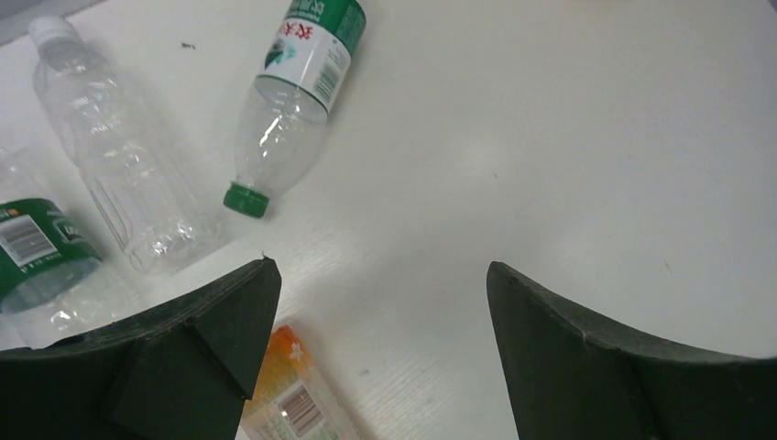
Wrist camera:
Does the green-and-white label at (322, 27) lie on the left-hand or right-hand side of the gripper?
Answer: Left
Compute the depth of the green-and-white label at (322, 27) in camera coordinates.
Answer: 304 millimetres
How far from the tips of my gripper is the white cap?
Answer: 336 millimetres
